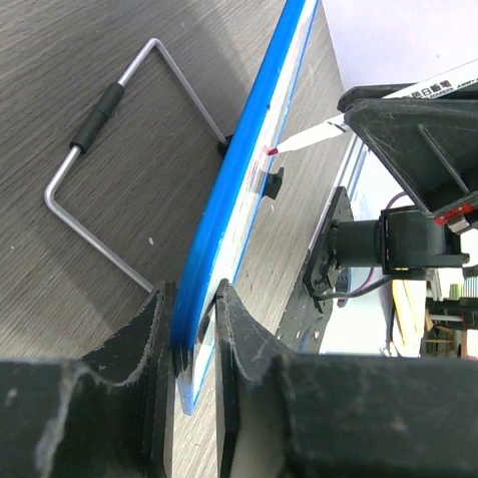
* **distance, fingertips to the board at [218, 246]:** 5.4 cm.
